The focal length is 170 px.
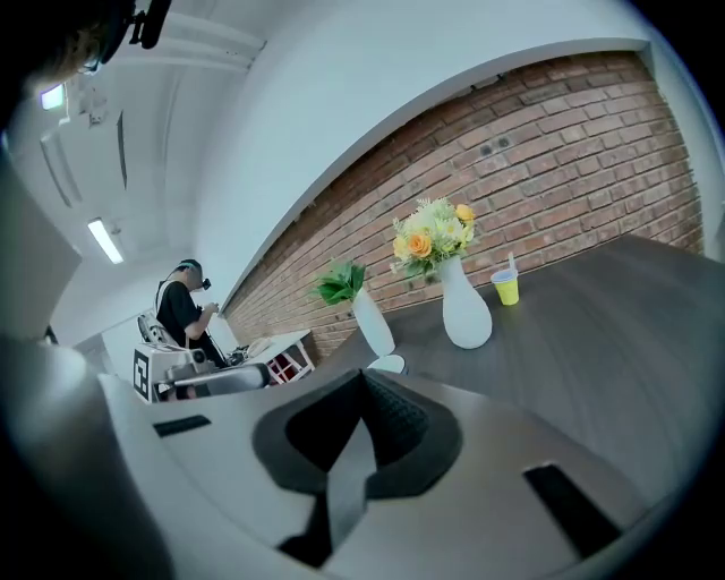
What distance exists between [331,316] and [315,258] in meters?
0.38

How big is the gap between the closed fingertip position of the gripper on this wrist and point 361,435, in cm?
25.2

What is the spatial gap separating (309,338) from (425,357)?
1.10 m

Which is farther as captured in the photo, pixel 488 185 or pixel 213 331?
pixel 213 331

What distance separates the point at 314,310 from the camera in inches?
45.82

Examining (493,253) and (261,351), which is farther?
(261,351)

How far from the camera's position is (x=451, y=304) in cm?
33.0

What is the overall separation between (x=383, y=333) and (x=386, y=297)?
1.189ft

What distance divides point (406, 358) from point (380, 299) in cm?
44.6

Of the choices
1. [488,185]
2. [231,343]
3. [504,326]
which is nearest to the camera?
[504,326]

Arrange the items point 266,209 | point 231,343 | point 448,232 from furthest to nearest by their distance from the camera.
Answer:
point 231,343 > point 266,209 > point 448,232

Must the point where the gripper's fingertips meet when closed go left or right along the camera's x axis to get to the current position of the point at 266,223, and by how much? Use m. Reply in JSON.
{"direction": "left", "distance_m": 0.575}

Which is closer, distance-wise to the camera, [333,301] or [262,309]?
[333,301]

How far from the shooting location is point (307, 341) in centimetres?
130.0

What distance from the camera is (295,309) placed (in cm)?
130.1

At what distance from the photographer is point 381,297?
834 mm

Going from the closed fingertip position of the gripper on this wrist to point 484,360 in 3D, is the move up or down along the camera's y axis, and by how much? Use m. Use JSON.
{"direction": "down", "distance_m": 0.090}

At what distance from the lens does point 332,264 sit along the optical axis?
931 mm

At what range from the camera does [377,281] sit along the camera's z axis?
0.81 meters

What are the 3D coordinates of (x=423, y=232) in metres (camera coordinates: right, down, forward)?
(0.096, -0.086, 0.257)

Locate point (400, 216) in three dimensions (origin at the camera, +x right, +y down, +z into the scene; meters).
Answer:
(0.152, -0.284, 0.654)

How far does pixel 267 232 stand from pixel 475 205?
42.02 inches

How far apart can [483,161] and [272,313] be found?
1848mm

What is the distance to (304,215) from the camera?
0.92 m

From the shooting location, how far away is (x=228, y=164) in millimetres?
984

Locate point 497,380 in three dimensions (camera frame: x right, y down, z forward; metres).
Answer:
(0.226, 0.156, 0.221)

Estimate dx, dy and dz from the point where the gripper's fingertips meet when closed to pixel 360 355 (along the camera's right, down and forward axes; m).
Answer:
(0.000, 0.171, 0.433)
